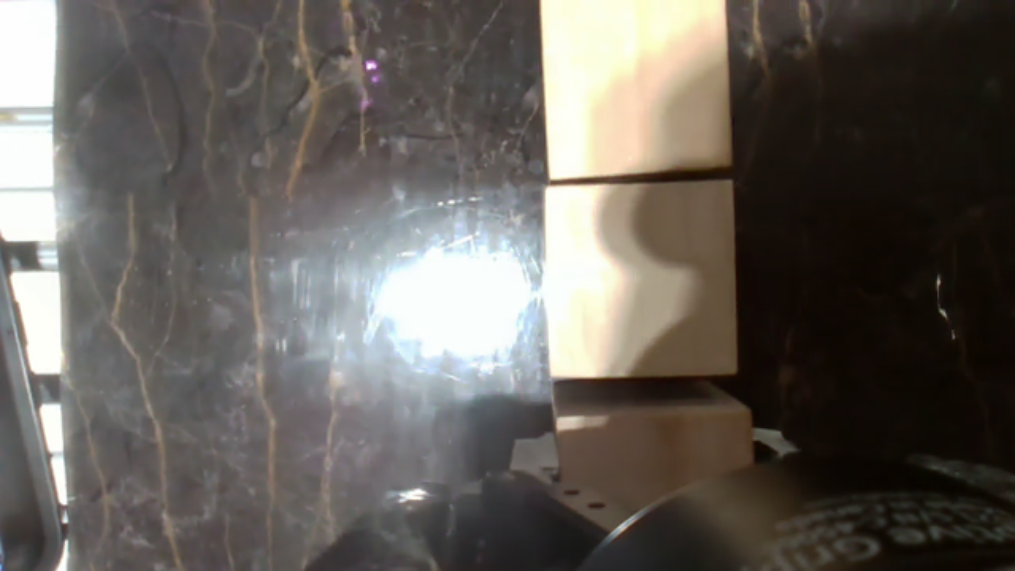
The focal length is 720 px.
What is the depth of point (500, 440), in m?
0.237
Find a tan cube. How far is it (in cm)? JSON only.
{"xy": [654, 436], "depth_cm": 17.5}
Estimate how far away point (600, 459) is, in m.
0.177
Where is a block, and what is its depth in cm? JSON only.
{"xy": [639, 284], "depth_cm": 18.6}
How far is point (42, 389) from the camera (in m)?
0.242
